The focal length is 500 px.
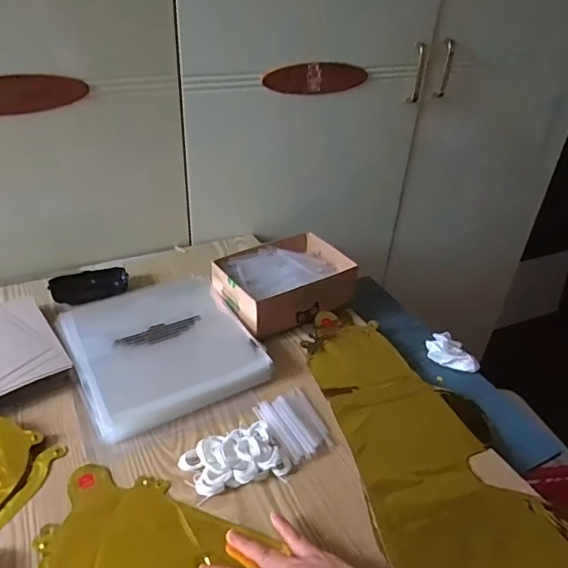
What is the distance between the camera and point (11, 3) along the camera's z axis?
1260 millimetres

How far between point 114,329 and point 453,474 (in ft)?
1.483

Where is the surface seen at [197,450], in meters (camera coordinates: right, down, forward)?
(-0.092, 0.178, 0.531)

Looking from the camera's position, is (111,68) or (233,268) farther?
(111,68)

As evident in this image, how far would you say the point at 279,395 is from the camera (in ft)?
2.022

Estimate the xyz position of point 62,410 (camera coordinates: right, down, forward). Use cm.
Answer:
(-25.9, 14.7, 58.1)

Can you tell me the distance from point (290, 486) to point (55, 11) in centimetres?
136.1

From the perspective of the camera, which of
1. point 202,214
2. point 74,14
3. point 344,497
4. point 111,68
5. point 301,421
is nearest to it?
point 344,497

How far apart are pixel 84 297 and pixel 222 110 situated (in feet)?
1.224

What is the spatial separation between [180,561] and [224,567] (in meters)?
0.041

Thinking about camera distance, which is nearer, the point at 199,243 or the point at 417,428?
the point at 417,428

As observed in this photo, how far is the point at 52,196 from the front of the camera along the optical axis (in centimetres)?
83.4

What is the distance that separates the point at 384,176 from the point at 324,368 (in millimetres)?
533

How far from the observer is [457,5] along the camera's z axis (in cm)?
89.5

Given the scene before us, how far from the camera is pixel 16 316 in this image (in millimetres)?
675

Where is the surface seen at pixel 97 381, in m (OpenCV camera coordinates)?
(-0.220, 0.114, 0.585)

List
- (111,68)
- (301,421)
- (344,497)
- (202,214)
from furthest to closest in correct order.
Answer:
(111,68), (202,214), (301,421), (344,497)

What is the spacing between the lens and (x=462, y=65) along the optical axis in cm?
94.9

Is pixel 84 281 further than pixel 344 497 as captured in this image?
Yes

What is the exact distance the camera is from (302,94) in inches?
33.88

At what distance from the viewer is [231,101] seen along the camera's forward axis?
2.676 ft

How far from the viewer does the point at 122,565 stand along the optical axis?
442mm

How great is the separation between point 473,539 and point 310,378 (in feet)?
0.841
